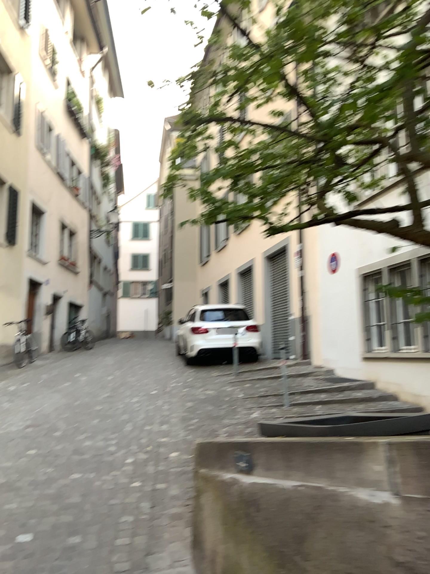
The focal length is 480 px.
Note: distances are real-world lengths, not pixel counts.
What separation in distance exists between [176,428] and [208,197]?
3164mm

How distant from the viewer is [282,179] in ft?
7.49

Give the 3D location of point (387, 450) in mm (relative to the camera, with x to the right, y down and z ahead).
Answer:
(493, 475, 1378)

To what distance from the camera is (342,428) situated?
223cm

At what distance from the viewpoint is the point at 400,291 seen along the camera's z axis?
7.32 feet

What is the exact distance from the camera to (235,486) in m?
2.15

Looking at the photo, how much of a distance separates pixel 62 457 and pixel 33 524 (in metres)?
1.20

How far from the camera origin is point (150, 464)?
398cm

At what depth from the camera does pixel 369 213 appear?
2477 millimetres

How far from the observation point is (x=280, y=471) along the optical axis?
73.2 inches

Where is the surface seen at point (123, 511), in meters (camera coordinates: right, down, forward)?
(-0.60, 1.47, 3.12)

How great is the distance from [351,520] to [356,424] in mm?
832

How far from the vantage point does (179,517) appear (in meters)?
3.00

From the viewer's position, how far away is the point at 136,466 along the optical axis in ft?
12.9

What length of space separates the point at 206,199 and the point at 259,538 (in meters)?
1.61

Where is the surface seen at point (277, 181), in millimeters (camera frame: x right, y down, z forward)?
(297, -498, 2301)
